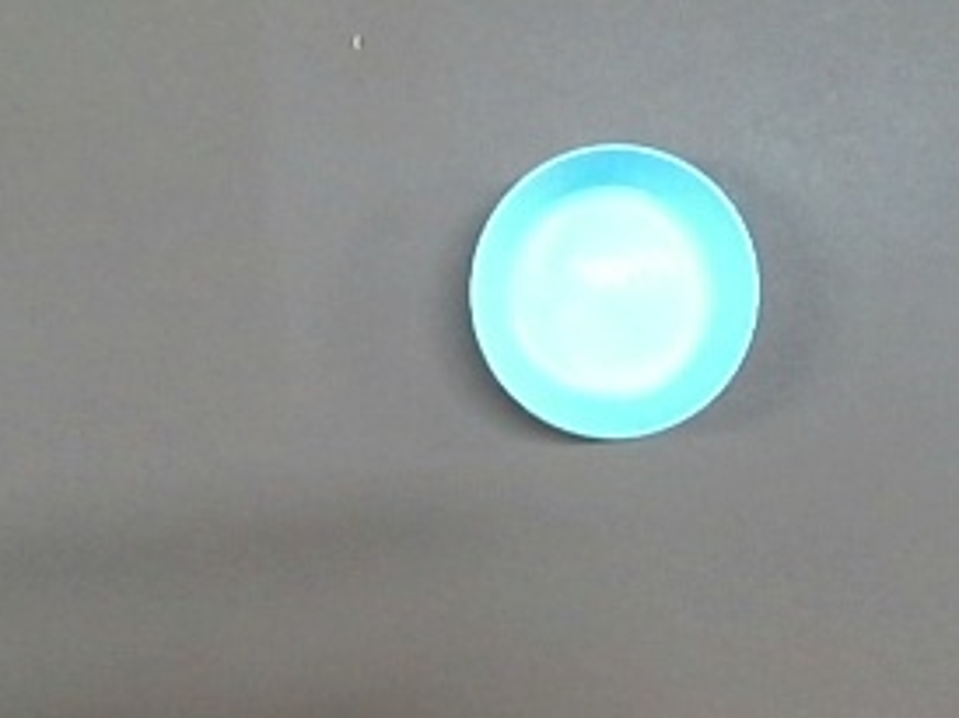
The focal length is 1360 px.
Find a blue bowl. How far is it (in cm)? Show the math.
Location: (617, 281)
Edge pixels: (614, 145), (614, 436)
Size in pixels = 436 − 145 = 291 px
True size ≈ 12.2 cm
Depth = focal length × true size / size in pixels = 1360 × 12.2 / 291 = 57.0 cm
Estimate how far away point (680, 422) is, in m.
0.610
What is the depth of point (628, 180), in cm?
57.7
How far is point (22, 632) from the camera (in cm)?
62.9
